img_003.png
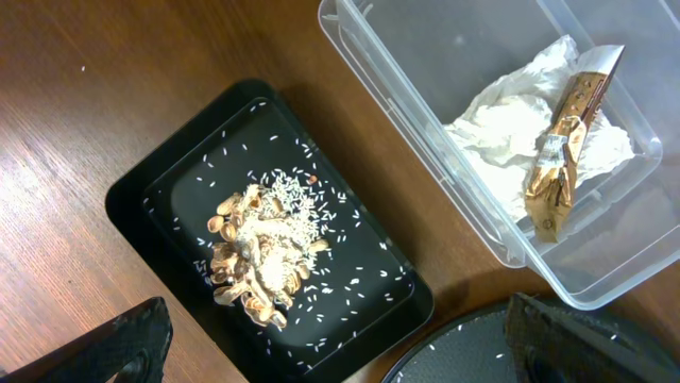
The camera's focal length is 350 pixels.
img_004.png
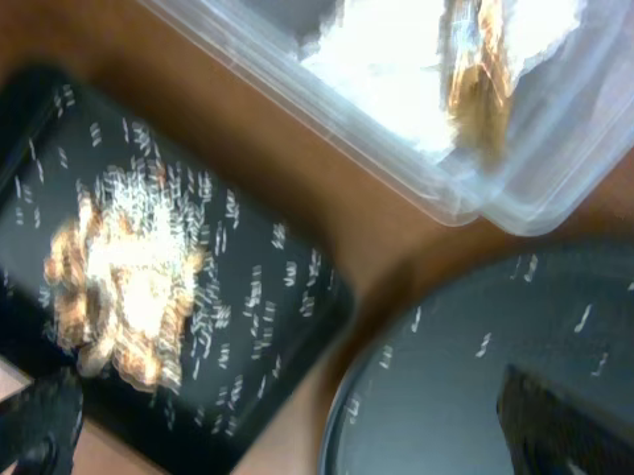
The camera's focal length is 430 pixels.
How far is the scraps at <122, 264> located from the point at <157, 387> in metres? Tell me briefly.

Close to 0.097 m.

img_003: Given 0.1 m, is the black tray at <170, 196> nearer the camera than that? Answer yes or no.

No

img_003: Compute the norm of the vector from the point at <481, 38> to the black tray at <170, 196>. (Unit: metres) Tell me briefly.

Just about 0.335 m.

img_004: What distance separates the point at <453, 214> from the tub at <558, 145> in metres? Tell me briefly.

Somewhere around 0.083 m.

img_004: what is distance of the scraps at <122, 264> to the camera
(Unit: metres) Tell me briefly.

Around 0.301 m.

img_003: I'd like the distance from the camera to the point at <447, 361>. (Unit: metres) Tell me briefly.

Its depth is about 0.355 m.

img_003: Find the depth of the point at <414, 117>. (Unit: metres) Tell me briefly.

Roughly 0.322 m from the viewpoint.

